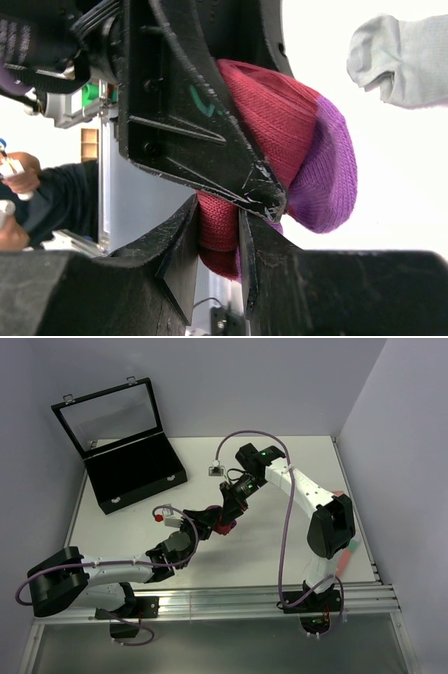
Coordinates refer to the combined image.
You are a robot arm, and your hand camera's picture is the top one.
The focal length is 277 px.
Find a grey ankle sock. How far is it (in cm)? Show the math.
Pixel: (400, 59)
Endpoints: (397, 19), (397, 106)
Size in pixels = 106 - 19 = 87 px
True size ≈ 8.1 cm
Depth = focal length * true size / size in pixels = 277 * 8.1 / 87 = 25.8 cm
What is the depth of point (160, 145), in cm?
12.4
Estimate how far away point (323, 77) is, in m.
0.324
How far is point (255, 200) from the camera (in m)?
0.111
